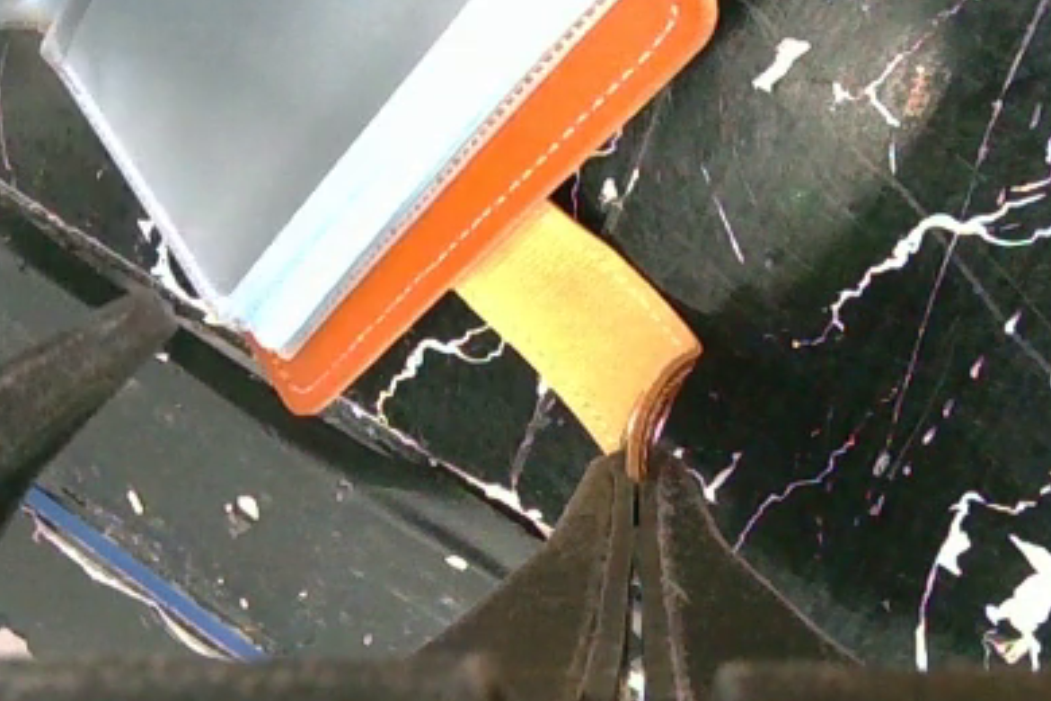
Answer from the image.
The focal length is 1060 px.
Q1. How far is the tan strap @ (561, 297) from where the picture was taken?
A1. 157 mm

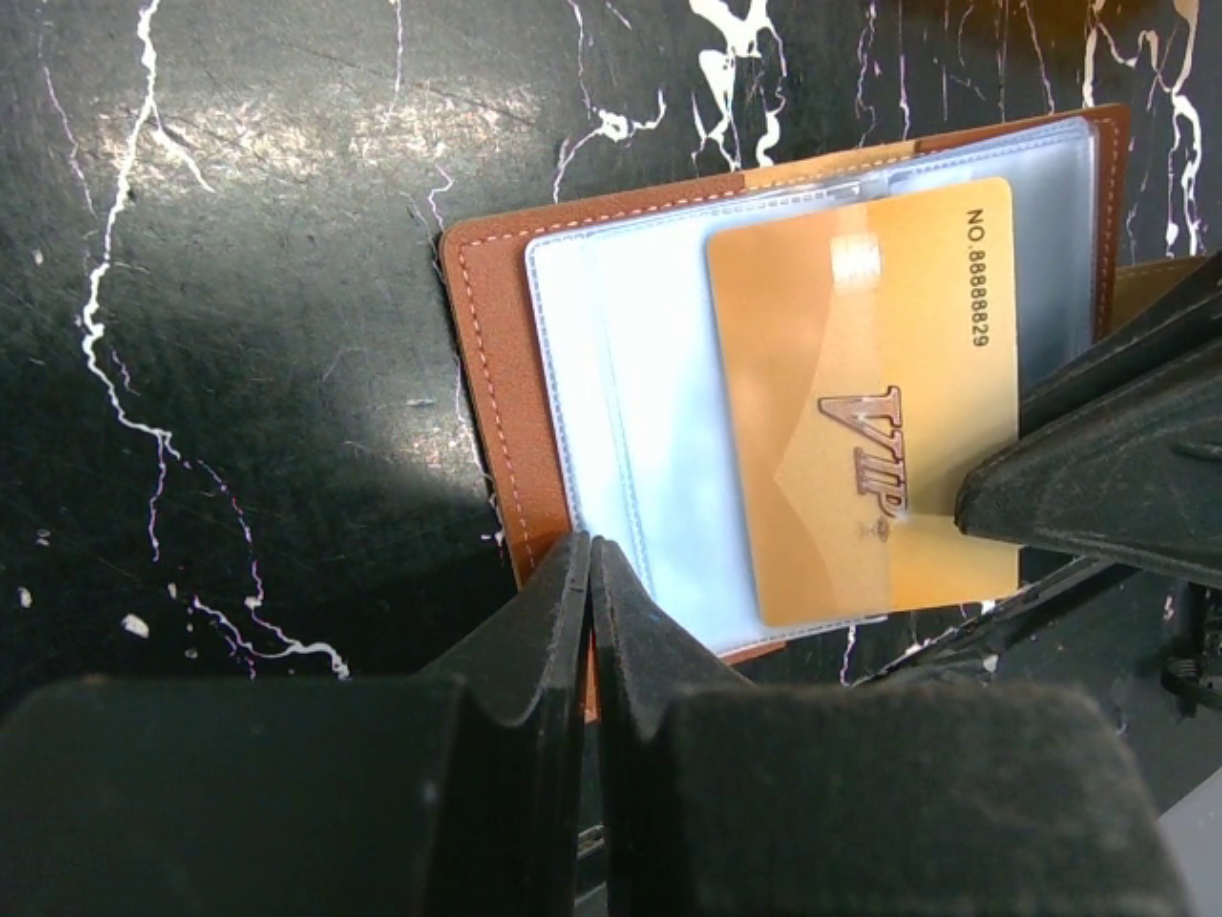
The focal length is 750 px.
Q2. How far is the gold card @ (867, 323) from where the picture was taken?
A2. 136 mm

